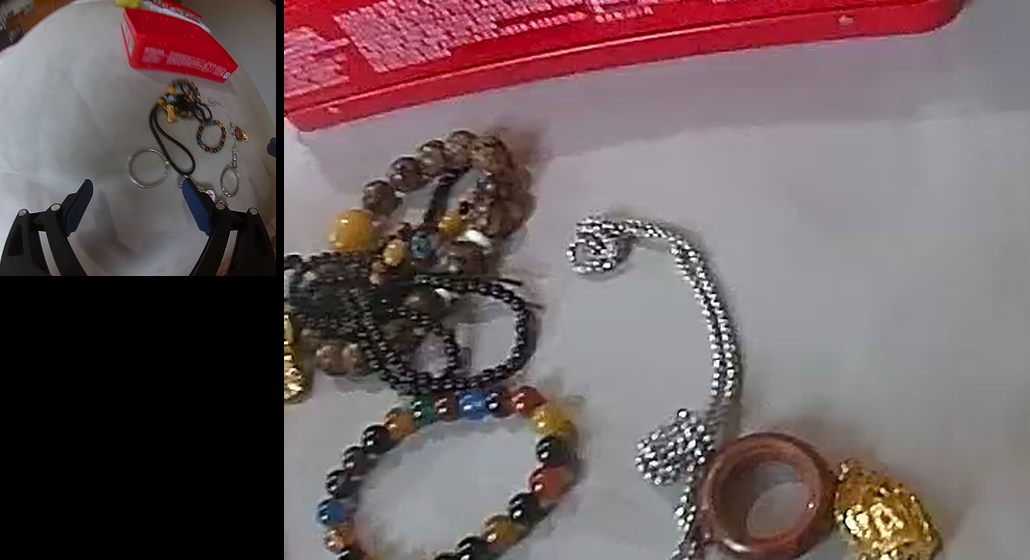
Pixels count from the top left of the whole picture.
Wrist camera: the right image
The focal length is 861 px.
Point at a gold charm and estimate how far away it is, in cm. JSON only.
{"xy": [883, 522], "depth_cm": 17.2}
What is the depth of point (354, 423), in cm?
22.4
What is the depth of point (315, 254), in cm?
25.6
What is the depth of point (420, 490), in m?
0.209
